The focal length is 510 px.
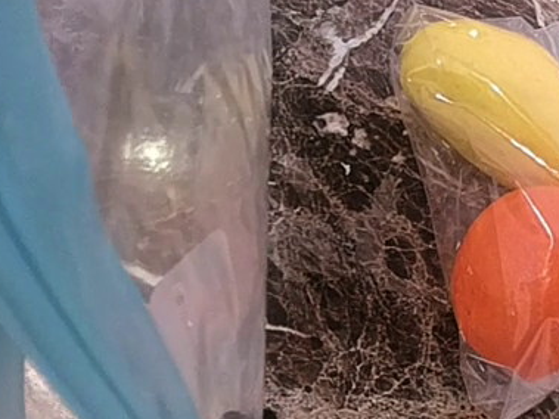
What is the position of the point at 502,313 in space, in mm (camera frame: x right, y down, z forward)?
(75, 35, 157)

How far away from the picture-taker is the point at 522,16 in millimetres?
246

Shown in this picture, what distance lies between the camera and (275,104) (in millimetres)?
239

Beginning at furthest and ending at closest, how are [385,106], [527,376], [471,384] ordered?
[385,106], [471,384], [527,376]

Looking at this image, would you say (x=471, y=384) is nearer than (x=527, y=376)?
No

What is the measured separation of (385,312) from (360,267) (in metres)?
0.023

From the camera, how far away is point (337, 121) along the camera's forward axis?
237mm

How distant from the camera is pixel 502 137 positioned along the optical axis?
18.1 cm

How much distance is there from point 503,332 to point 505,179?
0.065 m

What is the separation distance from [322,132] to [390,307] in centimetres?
8.7

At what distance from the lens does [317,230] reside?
0.227m

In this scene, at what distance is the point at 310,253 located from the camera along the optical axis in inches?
8.87

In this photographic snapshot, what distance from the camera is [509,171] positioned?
0.610 feet

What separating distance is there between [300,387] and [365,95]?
139 millimetres

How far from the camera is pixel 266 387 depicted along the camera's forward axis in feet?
0.704

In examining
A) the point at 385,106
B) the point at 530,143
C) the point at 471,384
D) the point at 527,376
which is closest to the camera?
the point at 527,376

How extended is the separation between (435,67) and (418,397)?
0.141 meters

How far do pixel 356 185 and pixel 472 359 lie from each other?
0.097 metres

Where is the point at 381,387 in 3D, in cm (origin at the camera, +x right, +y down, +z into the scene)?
(4.5, 7.9, 21.2)

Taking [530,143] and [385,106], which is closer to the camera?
[530,143]

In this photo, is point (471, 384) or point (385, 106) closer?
point (471, 384)

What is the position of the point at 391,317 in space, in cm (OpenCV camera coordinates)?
(5.0, 4.8, 21.8)

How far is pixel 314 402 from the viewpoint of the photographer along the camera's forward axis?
212 mm
